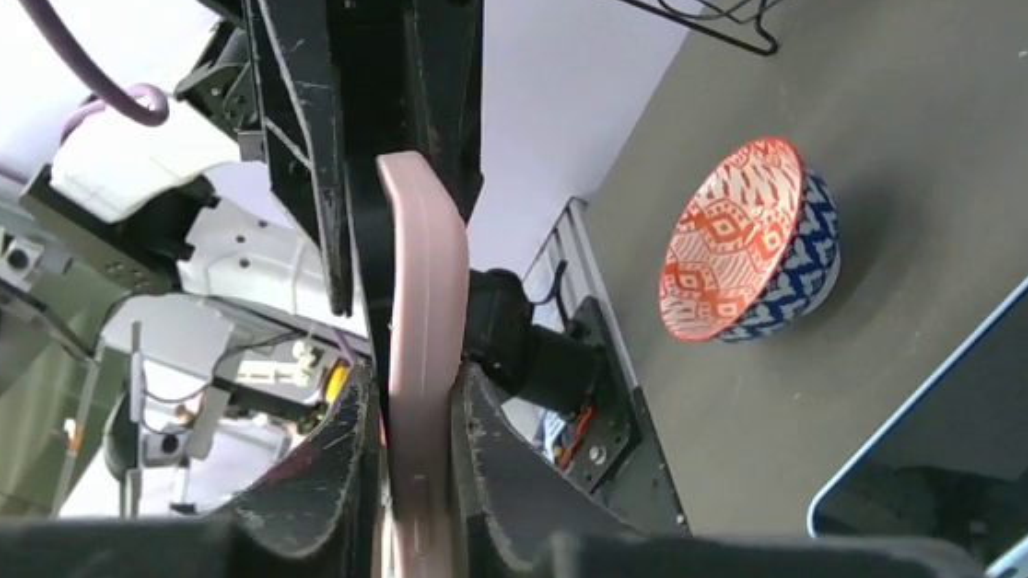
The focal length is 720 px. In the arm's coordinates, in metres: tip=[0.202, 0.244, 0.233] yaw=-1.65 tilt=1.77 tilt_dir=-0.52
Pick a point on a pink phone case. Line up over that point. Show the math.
Pink phone case: at (430, 227)
Going straight down, the gripper lands: right of the picture
Offset right in the picture ≈ 0.033 m (measured parallel to the ground, though from here the point appears left of the landing spot)
Offset up in the picture ≈ -0.015 m
Picture right, in the arm's axes = (cos(yaw), sin(yaw)) = (cos(-1.65), sin(-1.65)) = (-0.079, -0.997)
Picture up, in the arm's axes = (-sin(yaw), cos(yaw)) = (0.997, -0.079)
Move = offset right × picture right + offset up × picture up = 0.033 × (-0.079, -0.997) + (-0.015) × (0.997, -0.079) = (-0.018, -0.032) m
Goal = tip + move = (0.202, 0.244) + (-0.018, -0.032) = (0.184, 0.212) m
Distance to move = √((-0.018)² + (-0.032)²) = 0.037 m
Lined up already (within 0.02 m)? 0.037 ≥ 0.02, so no
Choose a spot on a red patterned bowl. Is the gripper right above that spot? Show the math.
Red patterned bowl: at (752, 254)
Going straight down, the gripper lands: right of the picture
Offset right in the picture ≈ 0.017 m (measured parallel to the ground, though from here the point appears left of the landing spot)
Offset up in the picture ≈ 0.267 m
Picture right, in the arm's axes = (cos(yaw), sin(yaw)) = (cos(-1.65), sin(-1.65)) = (-0.079, -0.997)
Picture up, in the arm's axes = (-sin(yaw), cos(yaw)) = (0.997, -0.079)
Move = offset right × picture right + offset up × picture up = 0.017 × (-0.079, -0.997) + 0.267 × (0.997, -0.079) = (0.265, -0.038) m
Goal = tip + move = (0.202, 0.244) + (0.265, -0.038) = (0.467, 0.206) m
Distance to move = √(0.265² + (-0.038)²) = 0.268 m
Lined up (within 0.02 m)? 0.268 ≥ 0.02, so no
